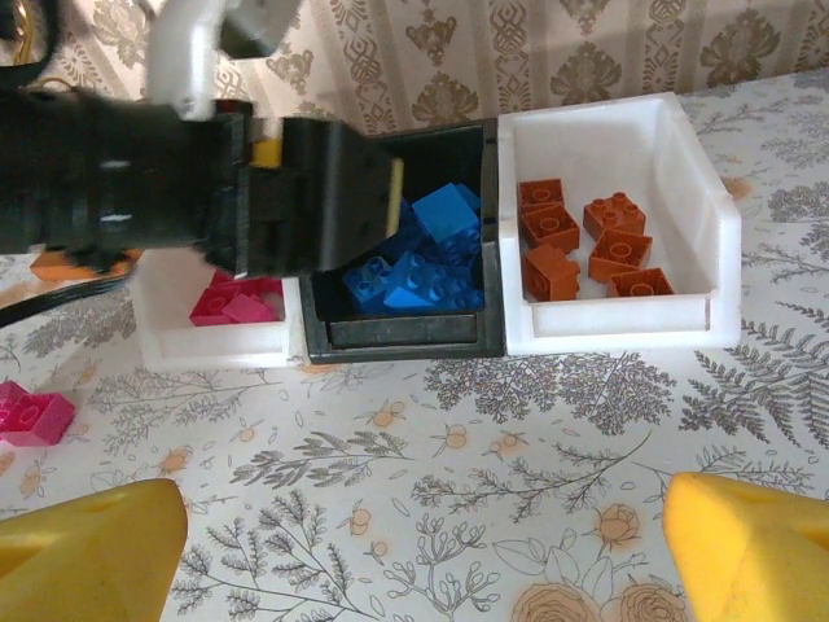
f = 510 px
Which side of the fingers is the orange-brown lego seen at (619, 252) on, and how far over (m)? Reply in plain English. 0.134 metres to the right or so.
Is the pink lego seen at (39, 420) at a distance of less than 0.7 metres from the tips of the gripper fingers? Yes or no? Yes
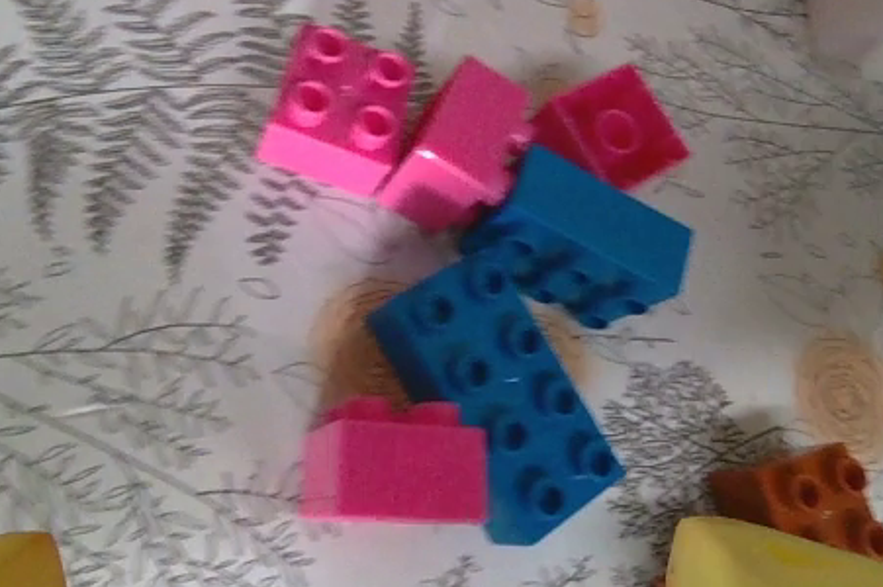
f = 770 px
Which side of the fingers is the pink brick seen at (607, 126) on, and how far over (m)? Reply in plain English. 0.068 metres to the right or so.
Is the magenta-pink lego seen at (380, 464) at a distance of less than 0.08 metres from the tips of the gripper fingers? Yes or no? Yes
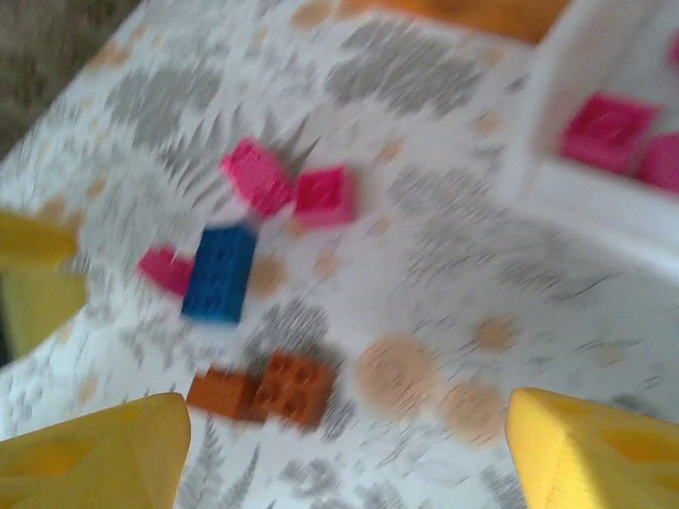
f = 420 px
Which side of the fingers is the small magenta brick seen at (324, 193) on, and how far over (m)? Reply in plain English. 0.011 metres to the left or so.
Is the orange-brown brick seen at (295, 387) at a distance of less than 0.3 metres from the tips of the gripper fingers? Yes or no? Yes
